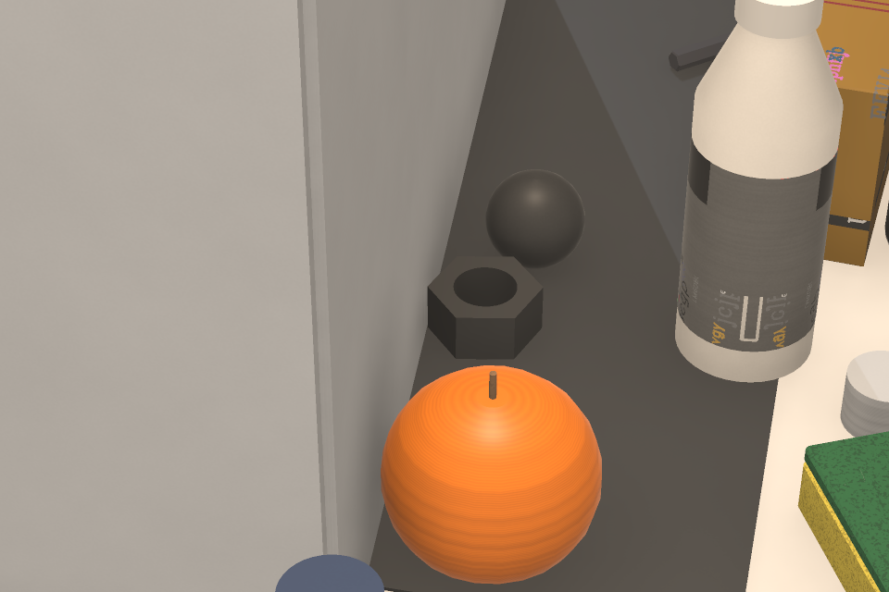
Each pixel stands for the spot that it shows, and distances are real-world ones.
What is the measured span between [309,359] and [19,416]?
95mm

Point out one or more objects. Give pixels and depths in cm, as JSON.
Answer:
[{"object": "nut", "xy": [484, 307], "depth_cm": 84.4}]

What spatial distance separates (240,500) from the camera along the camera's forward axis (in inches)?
26.59

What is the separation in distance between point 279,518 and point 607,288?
249 millimetres

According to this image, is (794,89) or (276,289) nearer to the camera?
(276,289)

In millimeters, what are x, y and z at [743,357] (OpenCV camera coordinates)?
(112, 23, 834)

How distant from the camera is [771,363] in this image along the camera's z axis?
0.837m

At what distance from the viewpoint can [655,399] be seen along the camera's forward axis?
83.3 cm

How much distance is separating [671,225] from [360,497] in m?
0.245

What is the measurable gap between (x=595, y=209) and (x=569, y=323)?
0.253 ft

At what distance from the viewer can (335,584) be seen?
612 millimetres

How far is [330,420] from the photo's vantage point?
0.658 meters

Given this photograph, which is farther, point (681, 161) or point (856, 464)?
point (681, 161)

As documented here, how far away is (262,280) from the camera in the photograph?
0.621 m

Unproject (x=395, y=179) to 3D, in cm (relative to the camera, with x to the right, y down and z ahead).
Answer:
(-1.6, -3.9, 74.5)

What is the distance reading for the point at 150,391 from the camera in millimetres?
653

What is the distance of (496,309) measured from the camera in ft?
2.766

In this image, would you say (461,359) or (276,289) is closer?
(276,289)
